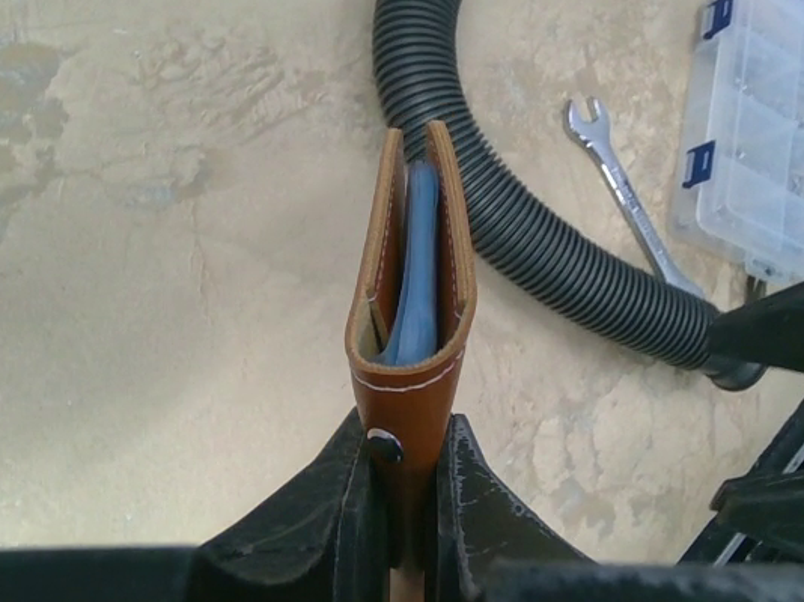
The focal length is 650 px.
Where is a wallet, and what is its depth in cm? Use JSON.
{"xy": [410, 316], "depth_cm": 10.5}
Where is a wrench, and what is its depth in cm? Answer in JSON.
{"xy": [587, 130], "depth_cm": 42.2}
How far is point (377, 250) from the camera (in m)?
0.111
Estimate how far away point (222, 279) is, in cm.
31.9
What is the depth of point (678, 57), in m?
0.471
